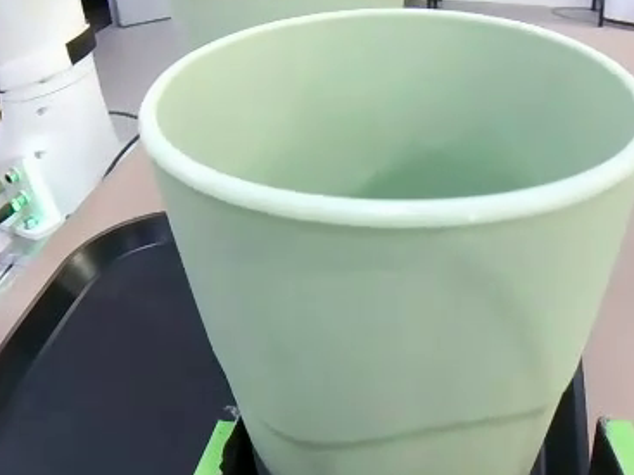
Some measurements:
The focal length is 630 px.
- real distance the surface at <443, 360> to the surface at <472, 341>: 5 millimeters
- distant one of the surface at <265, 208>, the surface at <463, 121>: the surface at <463, 121>
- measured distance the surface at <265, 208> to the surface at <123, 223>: 297 millimeters
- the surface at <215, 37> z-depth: 192 millimeters
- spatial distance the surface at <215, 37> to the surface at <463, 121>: 96 millimeters
